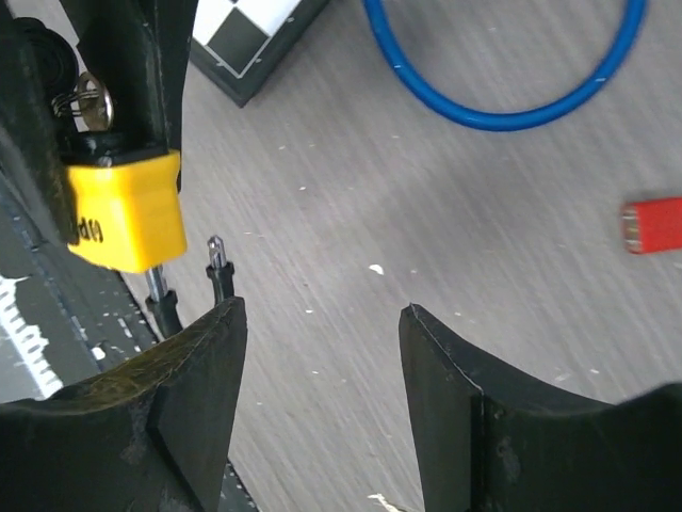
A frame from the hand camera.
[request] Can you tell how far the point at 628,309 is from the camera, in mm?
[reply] 323 millimeters
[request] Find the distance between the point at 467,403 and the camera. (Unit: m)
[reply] 0.075 meters
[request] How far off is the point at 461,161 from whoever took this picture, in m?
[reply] 0.331 meters
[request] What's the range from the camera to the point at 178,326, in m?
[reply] 0.163 meters
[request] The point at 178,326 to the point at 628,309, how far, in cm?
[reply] 30.5 centimeters
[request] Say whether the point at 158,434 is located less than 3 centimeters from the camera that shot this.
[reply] no
